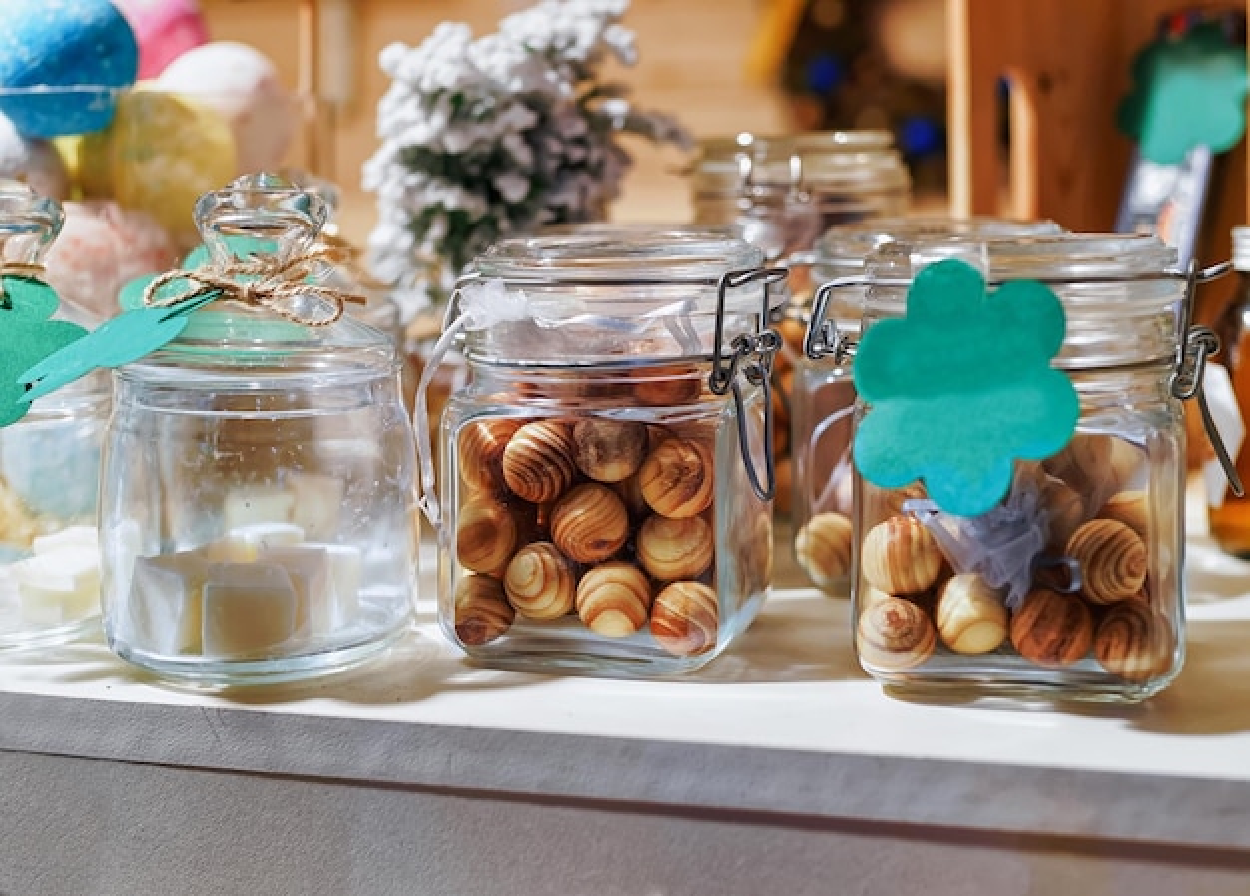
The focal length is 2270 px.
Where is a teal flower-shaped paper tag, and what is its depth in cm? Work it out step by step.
Position in the image: (963, 388)
Edges: (907, 483), (1015, 282)
Size in pixels = √((1015 − 907)² + (483 − 282)²) = 228 px
Real size ≈ 5.4 cm
Depth = focal length × real size ÷ size in pixels = 2270 × 5.4 ÷ 228 = 53.8 cm
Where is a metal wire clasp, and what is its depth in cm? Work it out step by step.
Position in the image: (749, 368)
Edges: (743, 272), (755, 495)
Size in pixels = √((755 − 743)² + (495 − 272)²) = 223 px
Real size ≈ 5.9 cm
Depth = focal length × real size ÷ size in pixels = 2270 × 5.9 ÷ 223 = 60.1 cm
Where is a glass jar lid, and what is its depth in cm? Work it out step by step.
Position in the image: (614, 294)
Edges: (458, 306), (777, 290)
Size in pixels = √((777 − 458)² + (306 − 290)²) = 319 px
Real size ≈ 8.3 cm
Depth = focal length × real size ÷ size in pixels = 2270 × 8.3 ÷ 319 = 59.1 cm
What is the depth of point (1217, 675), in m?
0.580
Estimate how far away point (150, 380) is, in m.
0.592
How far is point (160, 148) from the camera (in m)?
0.722
